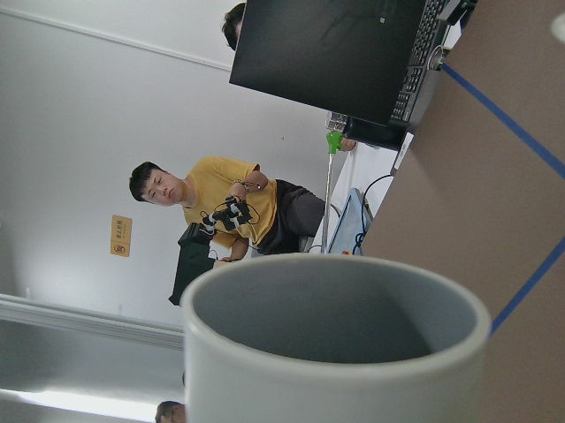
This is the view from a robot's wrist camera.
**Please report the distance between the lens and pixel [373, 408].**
3.2 in from the camera.

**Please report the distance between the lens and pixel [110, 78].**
101.9 in from the camera.

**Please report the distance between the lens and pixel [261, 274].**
5.7 in from the camera.

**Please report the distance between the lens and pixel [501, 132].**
19.6 in from the camera.

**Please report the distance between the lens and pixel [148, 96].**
104.2 in from the camera.

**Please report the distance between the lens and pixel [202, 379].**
3.7 in from the camera.

